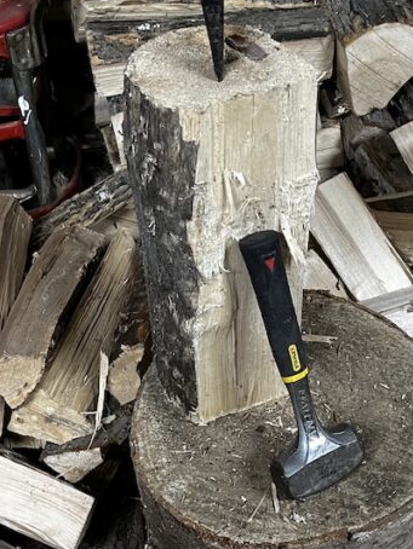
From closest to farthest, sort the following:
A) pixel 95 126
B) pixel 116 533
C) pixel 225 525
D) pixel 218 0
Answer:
1. pixel 218 0
2. pixel 225 525
3. pixel 116 533
4. pixel 95 126

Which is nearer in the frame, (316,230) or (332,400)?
(332,400)

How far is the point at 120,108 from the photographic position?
7.99 feet

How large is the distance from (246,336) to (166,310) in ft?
0.48

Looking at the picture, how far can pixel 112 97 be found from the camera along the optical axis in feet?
8.20

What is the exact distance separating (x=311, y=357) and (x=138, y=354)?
36cm

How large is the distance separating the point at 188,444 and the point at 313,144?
595 millimetres

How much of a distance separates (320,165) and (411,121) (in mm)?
413

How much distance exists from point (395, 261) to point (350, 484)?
718 millimetres

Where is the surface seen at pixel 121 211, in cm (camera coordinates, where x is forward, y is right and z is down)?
(226, -21, -16)

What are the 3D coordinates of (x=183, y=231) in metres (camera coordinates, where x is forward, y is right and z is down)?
(1.44, -0.04, -0.07)

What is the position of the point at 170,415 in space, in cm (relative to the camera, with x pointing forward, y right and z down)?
(173, -6, 26)

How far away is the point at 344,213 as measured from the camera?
2208 mm

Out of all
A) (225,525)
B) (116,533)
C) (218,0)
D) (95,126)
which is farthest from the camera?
(95,126)

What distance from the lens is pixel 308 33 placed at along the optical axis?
8.36 ft

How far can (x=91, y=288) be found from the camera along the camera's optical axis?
205 centimetres

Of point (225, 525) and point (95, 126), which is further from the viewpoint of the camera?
point (95, 126)

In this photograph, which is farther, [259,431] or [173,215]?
[259,431]

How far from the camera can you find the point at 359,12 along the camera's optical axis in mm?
2581

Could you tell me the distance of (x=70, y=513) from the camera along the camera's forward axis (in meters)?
1.84

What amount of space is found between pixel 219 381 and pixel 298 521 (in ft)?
0.91

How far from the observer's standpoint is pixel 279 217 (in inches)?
58.1

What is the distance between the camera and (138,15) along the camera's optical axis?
8.59 ft
